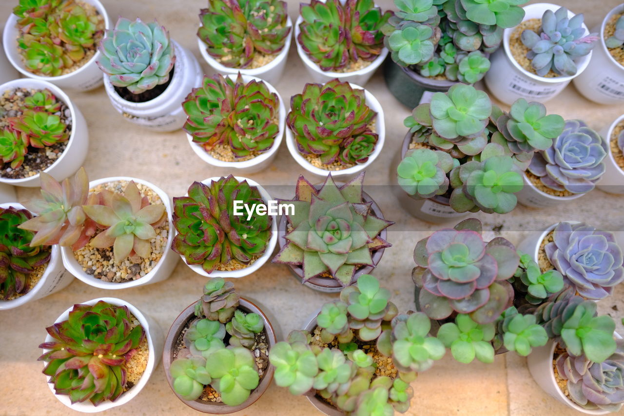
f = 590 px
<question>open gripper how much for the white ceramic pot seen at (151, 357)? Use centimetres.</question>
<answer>8.1</answer>
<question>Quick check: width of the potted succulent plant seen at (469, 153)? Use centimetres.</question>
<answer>12.1</answer>
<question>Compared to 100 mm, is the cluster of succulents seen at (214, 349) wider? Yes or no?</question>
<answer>No</answer>
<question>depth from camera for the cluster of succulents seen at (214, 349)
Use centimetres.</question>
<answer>39.8</answer>
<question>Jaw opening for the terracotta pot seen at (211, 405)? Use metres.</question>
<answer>0.085</answer>
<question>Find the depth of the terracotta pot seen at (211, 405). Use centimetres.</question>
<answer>40.6</answer>
